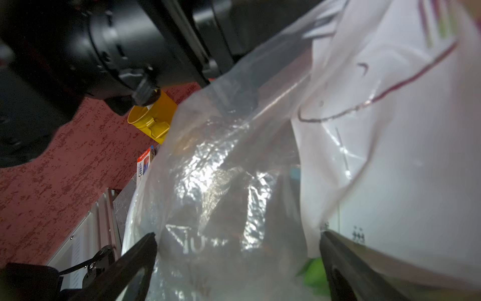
[request] In the unaltered camera image, is the yellow cup located at (151, 120) to the right or left of the gripper?
Options: left | right
[reply] left
[request] Which vertical edge of the frame is not the closest one to the yellow cup located at (151, 120), left or right?
Options: right | left
[reply] right
